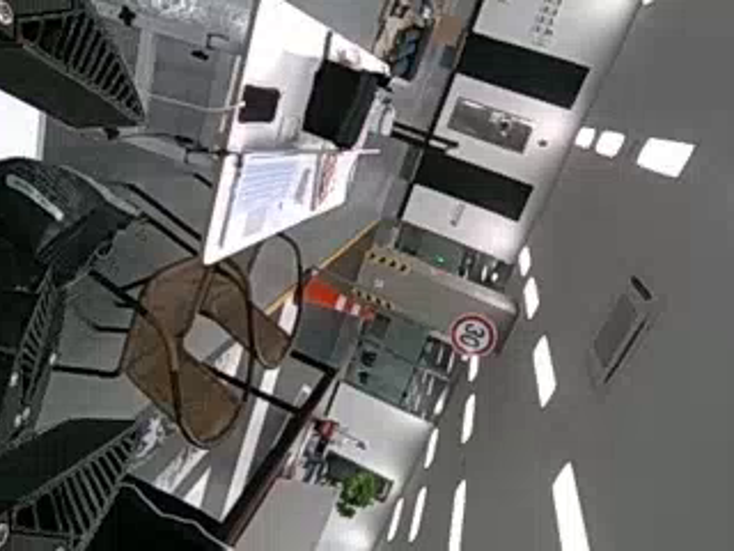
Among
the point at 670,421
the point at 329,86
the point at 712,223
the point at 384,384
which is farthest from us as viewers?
the point at 384,384

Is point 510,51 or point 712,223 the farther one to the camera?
point 510,51

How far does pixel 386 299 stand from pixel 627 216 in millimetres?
4035

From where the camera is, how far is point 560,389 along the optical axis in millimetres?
4709

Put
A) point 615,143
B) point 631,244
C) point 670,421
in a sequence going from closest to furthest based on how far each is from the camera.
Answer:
point 670,421 < point 631,244 < point 615,143

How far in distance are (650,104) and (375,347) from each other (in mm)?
6649

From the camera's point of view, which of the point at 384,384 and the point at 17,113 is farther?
the point at 384,384

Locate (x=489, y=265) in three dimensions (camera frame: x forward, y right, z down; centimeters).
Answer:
(929.6, 221.5, -19.0)

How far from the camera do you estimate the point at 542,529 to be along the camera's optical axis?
3.930 m

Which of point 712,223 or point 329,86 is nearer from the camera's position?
point 329,86

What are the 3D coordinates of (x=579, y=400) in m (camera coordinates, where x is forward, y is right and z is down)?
(4.235, 1.737, 1.034)

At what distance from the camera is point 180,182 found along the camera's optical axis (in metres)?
2.185

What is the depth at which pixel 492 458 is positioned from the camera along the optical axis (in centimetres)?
592.4

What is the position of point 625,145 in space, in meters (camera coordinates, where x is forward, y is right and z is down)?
(5.794, 2.886, -1.464)

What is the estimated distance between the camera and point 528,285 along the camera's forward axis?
25.113 ft

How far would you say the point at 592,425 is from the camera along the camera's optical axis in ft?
12.519

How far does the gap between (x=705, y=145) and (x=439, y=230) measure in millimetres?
5573

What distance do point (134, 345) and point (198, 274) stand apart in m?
0.359

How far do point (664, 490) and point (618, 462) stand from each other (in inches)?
21.89

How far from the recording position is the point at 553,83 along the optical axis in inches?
328.61

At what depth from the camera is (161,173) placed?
80.34 inches

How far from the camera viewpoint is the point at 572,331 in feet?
16.561

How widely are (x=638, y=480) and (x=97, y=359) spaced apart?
299.2cm
